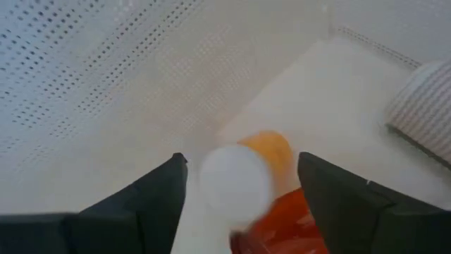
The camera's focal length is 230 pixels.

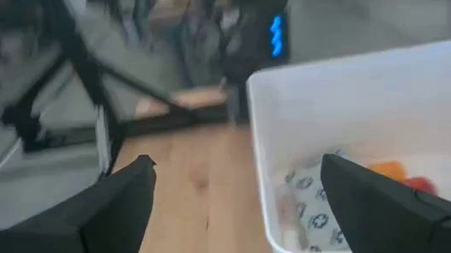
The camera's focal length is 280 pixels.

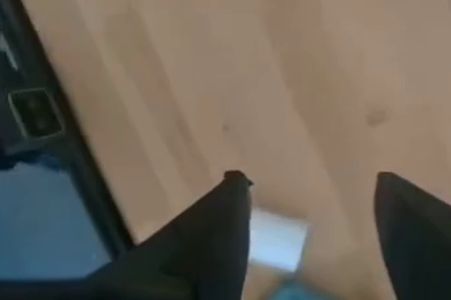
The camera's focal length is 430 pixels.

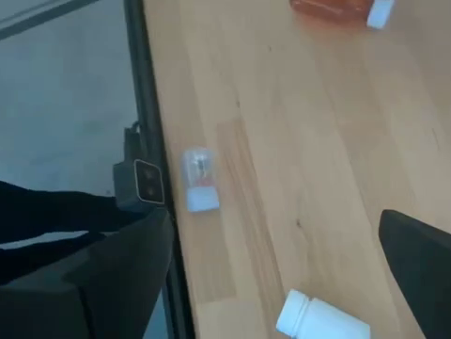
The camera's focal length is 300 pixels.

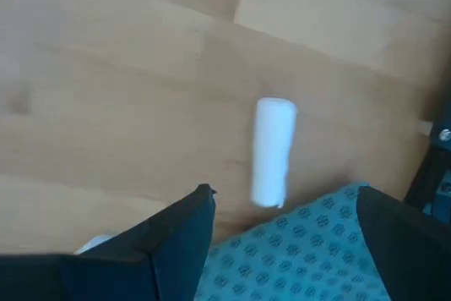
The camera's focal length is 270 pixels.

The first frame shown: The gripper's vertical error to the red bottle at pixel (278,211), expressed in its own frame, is 2.2 inches down.
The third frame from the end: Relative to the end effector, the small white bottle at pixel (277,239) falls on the left.
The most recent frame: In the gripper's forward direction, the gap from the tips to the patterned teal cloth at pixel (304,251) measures 3.0 inches.
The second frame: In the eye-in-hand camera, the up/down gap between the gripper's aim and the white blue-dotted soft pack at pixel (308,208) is 9.6 inches down.
